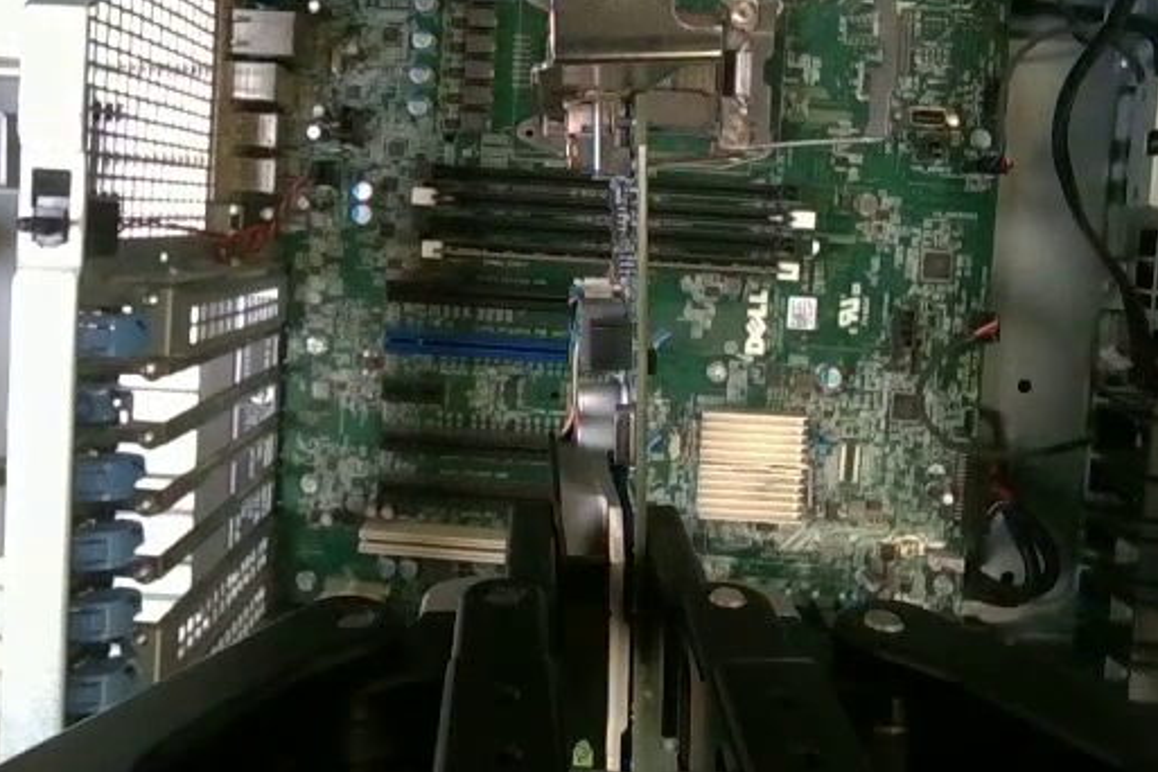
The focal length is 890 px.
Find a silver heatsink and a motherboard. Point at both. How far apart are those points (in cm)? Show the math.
Silver heatsink: pixel (750, 463), depth: about 35.3 cm
Motherboard: pixel (867, 272), depth: about 35.5 cm
Difference across the image: about 9.0 cm
Depth difference = 35.5 - 35.3 = 0.2 cm
Distance = sqrt(difference across the image^2 + depth difference^2) = sqrt(9.0^2 + 0.2^2) = 9.0 cm
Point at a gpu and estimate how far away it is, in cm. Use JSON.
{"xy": [633, 360], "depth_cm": 14.6}
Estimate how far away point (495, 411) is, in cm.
36.4
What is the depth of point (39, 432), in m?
0.217
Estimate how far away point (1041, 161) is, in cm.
35.7
